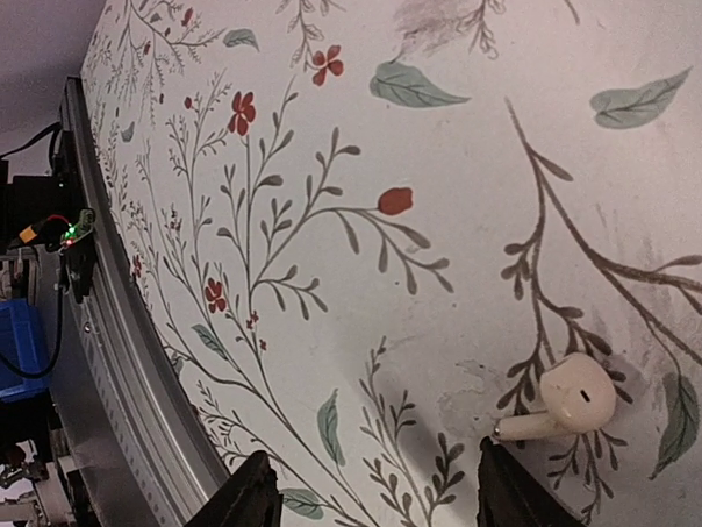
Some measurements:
Lining up the fingers on the white ear-hook earbud means moving them 42 mm right and 32 mm up.
